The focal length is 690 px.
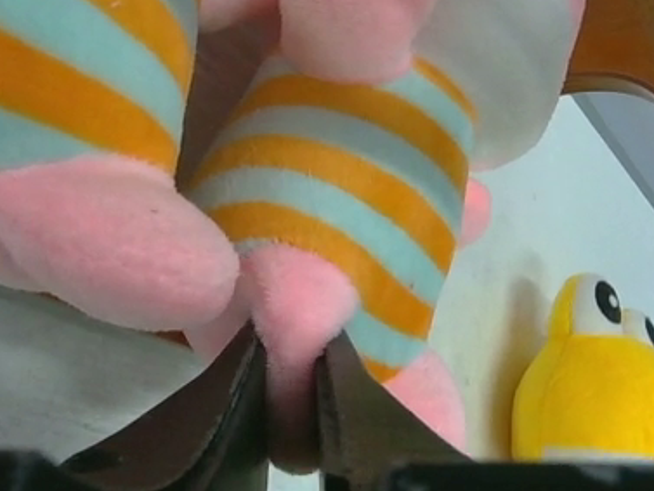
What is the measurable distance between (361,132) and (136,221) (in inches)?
2.42

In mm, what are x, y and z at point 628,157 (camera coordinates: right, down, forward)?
(245, -72, 553)

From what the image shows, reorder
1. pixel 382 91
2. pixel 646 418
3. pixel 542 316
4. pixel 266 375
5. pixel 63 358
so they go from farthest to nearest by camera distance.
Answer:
pixel 542 316 > pixel 646 418 > pixel 63 358 > pixel 382 91 > pixel 266 375

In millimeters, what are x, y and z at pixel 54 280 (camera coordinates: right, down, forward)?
(-40, 5, 100)

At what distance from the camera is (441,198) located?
158mm

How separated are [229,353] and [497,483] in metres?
0.089

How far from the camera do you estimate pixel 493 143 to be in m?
0.180

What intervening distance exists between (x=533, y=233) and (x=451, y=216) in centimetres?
25.5

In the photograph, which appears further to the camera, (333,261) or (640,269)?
(640,269)

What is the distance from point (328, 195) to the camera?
14.0 centimetres

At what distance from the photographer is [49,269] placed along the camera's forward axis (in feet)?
0.324

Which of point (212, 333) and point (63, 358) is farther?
point (63, 358)

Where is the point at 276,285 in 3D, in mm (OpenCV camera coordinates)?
(-9, 7, 127)

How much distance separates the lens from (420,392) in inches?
6.59

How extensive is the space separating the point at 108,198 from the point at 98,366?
108 millimetres

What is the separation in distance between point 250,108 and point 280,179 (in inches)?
0.91

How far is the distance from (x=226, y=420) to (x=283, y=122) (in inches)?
2.97

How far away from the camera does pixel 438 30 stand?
14.7cm

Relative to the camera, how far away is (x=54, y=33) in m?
0.091

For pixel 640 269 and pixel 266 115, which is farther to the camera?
pixel 640 269

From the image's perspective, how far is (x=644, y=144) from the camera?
0.544 m

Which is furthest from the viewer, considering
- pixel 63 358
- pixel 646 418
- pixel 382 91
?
pixel 646 418

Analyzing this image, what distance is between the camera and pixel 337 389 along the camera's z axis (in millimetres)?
100
